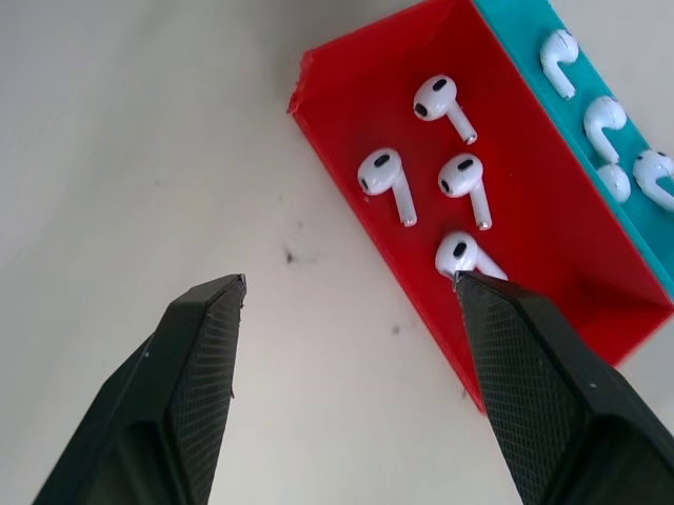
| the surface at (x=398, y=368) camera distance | 7 inches |
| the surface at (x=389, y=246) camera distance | 7 inches |
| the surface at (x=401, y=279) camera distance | 7 inches |
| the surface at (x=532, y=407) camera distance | 3 inches |
